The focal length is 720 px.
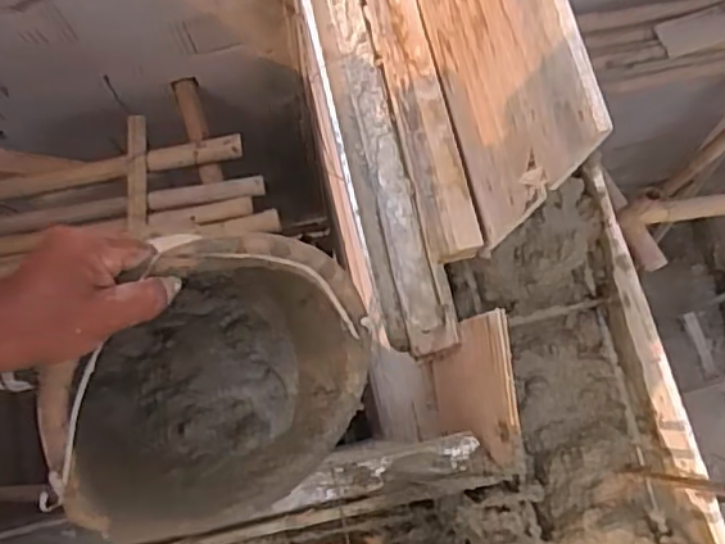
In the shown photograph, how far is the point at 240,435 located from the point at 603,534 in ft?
1.053

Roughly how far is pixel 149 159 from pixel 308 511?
1896mm

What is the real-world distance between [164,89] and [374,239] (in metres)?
1.776

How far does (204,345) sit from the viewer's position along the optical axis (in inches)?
24.64

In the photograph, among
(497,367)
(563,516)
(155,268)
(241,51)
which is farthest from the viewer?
(241,51)

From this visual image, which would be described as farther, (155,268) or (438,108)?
(438,108)

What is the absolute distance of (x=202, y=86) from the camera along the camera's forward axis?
8.105ft

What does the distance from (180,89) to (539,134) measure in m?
2.200

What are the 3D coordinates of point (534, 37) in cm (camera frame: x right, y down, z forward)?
(9.9, -13.5, 41.8)

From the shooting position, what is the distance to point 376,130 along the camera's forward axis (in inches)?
29.34

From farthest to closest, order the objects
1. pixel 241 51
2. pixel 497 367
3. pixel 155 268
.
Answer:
1. pixel 241 51
2. pixel 497 367
3. pixel 155 268

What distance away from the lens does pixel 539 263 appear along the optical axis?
2.231 ft

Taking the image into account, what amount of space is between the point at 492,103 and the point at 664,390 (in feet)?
1.031

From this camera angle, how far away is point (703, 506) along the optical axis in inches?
24.81

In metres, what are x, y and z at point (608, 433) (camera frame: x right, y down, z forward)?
(0.227, 0.148, 0.673)

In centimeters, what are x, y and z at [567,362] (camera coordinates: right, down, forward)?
(20.2, 8.9, 71.7)

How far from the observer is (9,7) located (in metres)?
1.829

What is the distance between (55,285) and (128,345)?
7.69 inches

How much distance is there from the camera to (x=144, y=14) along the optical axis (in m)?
2.031

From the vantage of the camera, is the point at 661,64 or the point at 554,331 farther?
the point at 661,64

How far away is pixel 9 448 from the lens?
150.6cm

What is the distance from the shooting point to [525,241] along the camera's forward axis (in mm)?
689

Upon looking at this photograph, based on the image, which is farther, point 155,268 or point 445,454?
point 445,454
